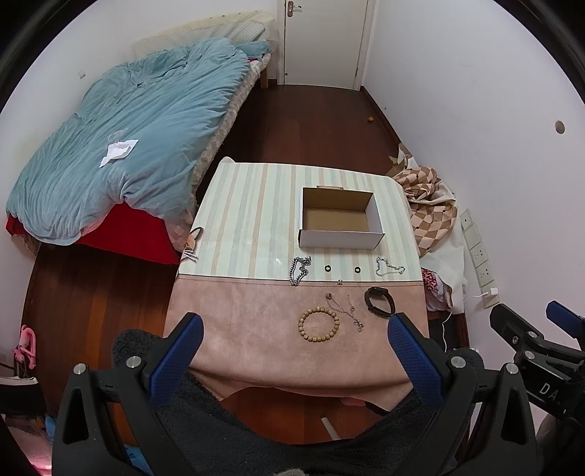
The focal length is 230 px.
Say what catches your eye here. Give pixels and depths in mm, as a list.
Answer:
- table [234,227]: 531 mm

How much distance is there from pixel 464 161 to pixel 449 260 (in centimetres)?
47.8

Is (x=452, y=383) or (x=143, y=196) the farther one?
(x=143, y=196)

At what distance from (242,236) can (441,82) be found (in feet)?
4.29

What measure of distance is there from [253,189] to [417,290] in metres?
0.49

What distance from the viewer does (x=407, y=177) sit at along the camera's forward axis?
893 mm

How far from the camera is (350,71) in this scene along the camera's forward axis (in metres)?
1.86

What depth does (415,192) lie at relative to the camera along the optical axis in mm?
910

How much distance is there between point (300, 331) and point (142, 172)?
0.53 meters

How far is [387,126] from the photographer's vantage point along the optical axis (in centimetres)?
157.7

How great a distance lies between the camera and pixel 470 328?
727 millimetres

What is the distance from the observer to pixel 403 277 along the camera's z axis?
0.48 m

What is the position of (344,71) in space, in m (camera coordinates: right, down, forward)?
(0.552, -1.945, 1.862)

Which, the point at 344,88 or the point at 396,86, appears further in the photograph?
the point at 344,88

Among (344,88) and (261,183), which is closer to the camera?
(261,183)

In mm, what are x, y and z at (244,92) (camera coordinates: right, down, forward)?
(-283, -888, 1037)

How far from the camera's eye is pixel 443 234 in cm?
80.9

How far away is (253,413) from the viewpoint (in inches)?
26.08
